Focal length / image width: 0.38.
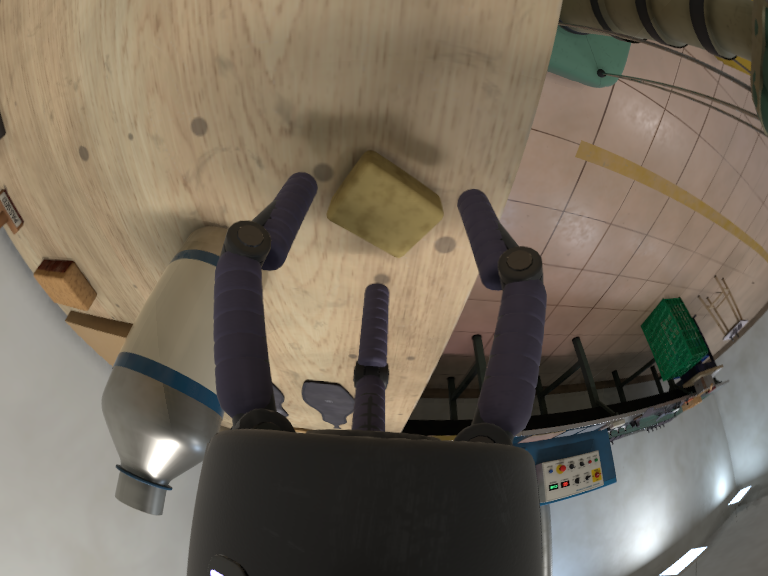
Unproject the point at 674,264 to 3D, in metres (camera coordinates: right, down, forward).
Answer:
(1.985, -0.161, 1.272)

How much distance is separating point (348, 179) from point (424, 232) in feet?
0.16

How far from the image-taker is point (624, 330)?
1849 mm

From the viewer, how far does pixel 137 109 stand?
10.5 cm

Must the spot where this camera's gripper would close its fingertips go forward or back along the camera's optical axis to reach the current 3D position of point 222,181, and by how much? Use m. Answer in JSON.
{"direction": "forward", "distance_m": 0.020}

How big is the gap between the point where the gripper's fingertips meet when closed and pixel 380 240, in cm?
2.6

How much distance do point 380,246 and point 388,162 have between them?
1.79 inches

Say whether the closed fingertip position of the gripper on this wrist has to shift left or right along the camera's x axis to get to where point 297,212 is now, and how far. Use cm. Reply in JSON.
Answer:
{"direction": "left", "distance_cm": 3.0}

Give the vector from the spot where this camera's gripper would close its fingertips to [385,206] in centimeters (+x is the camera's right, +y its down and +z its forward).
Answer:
(0.1, -1.9, 0.9)

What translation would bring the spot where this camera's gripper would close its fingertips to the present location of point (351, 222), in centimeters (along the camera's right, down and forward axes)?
(-1.6, -1.3, 1.7)

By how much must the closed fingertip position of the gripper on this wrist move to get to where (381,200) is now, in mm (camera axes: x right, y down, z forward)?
(-1, -21, 7)

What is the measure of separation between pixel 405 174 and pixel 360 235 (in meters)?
0.04

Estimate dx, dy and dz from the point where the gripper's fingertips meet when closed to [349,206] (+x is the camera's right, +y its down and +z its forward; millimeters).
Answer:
(-17, -19, 10)

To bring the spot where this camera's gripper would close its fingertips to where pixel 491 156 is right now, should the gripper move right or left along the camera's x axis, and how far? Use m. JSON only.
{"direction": "right", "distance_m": 0.057}

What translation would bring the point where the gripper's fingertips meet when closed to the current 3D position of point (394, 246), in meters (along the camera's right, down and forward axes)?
(0.006, -0.002, 0.028)

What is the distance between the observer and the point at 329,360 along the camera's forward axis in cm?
30.6

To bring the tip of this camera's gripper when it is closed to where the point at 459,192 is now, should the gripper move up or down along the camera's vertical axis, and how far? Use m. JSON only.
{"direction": "up", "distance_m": 0.032}

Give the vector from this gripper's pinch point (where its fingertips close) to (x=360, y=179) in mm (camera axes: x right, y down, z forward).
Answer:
(-10, -29, -1)

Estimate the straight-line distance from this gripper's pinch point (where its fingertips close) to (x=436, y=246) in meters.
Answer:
0.07

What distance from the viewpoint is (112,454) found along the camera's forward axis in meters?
0.38
